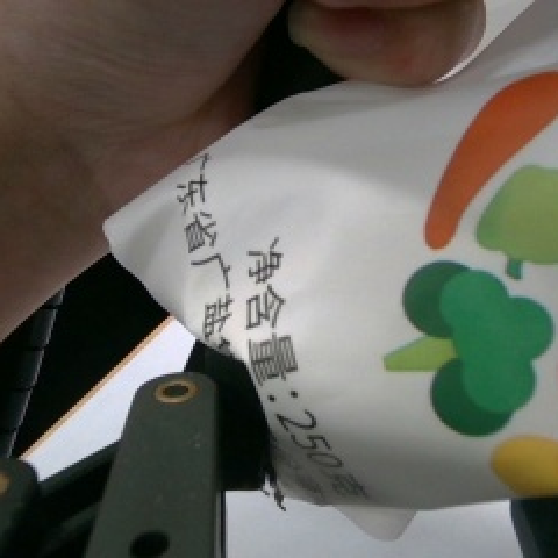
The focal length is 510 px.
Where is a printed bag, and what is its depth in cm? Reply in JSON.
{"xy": [508, 289], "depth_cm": 6.2}
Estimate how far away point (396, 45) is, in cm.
10.0
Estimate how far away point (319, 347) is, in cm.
7.0
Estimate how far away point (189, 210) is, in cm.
8.7
